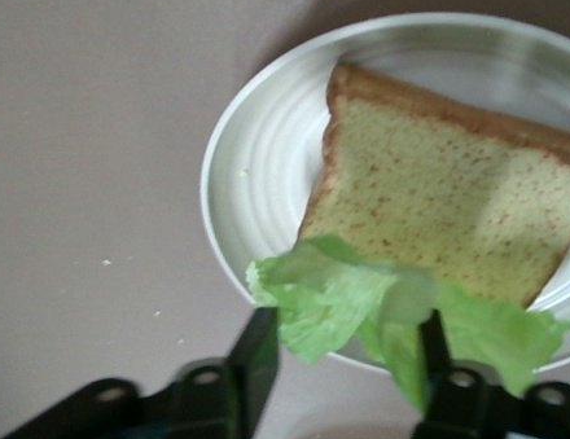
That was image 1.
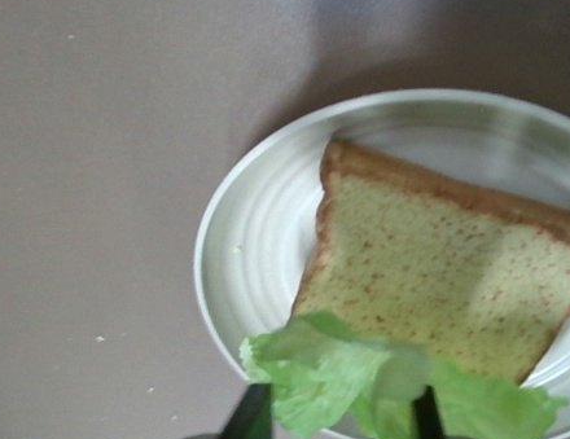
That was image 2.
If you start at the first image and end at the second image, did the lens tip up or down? up
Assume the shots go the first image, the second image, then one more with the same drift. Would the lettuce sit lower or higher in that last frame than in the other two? lower
